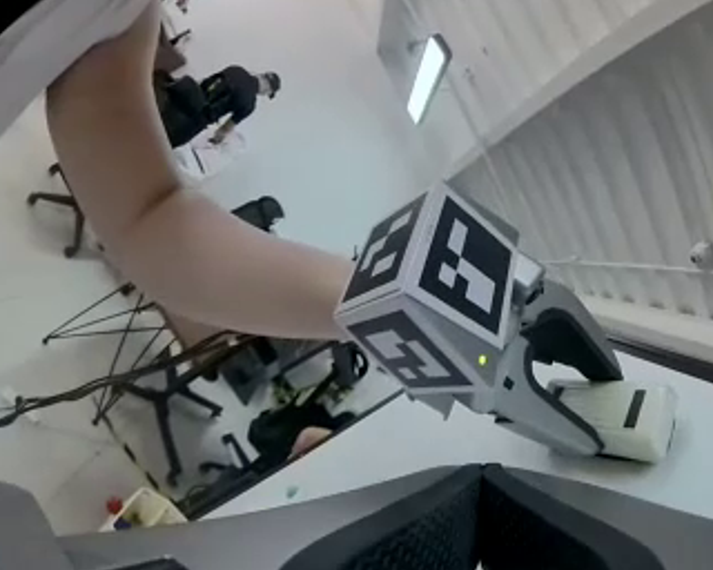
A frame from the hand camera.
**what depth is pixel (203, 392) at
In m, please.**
approx. 2.506 metres

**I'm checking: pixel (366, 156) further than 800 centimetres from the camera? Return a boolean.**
false

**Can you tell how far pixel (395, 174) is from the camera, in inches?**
approx. 146.6 inches

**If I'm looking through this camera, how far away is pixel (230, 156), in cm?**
approx. 357.3 centimetres

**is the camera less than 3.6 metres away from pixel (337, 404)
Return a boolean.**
true

